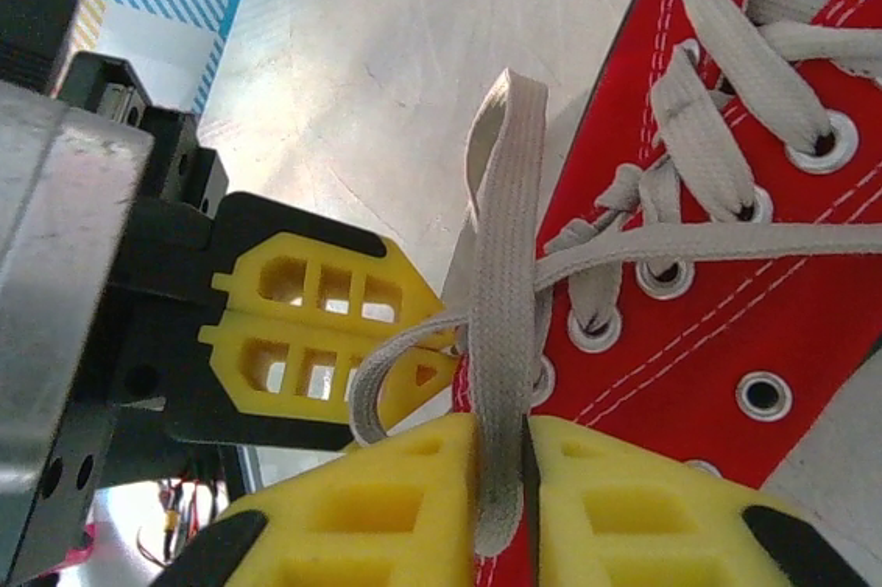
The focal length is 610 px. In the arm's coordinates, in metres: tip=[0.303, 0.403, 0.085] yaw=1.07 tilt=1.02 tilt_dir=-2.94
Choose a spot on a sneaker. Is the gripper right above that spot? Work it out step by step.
Sneaker: at (811, 245)
Going straight down, the gripper lands at: (501, 446)
Gap right in the picture ≈ 0.041 m
Gap up in the picture ≈ 0.028 m
Picture right, in the arm's axes = (cos(yaw), sin(yaw)) = (cos(1.07), sin(1.07)) = (0.480, 0.877)
Picture up, in the arm's axes = (-sin(yaw), cos(yaw)) = (-0.877, 0.480)
Move = gap right × picture right + gap up × picture up = 0.041 × (0.480, 0.877) + 0.028 × (-0.877, 0.480) = (-0.005, 0.049) m
Goal = tip + move = (0.303, 0.403) + (-0.005, 0.049) = (0.298, 0.452) m
Length of the move = √((-0.005)² + 0.049²) = 0.049 m
Lined up (within 0.02 m)? 0.049 ≥ 0.02, so no
